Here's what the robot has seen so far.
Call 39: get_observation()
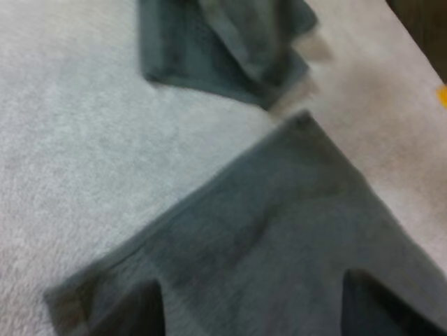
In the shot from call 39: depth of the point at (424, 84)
49.5 centimeters
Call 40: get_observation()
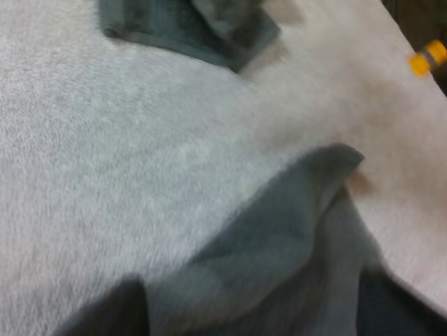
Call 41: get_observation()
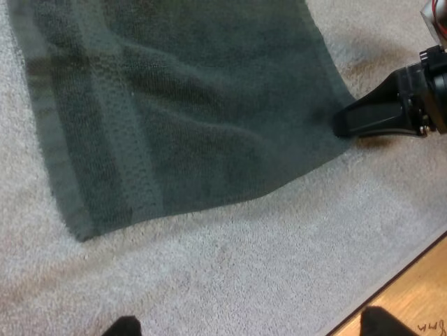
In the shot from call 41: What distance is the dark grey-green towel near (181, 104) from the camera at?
34.5 centimeters
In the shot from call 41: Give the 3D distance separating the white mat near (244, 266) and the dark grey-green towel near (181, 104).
13.9 centimeters
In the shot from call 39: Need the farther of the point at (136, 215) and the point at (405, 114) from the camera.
The point at (405, 114)
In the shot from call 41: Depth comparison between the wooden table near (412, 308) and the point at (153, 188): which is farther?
The wooden table near (412, 308)
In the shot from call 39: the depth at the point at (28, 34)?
27.3 centimeters
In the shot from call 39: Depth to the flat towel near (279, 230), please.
30.6 centimeters
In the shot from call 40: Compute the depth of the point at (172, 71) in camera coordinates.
31.3 centimeters
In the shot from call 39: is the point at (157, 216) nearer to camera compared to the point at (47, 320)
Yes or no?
No
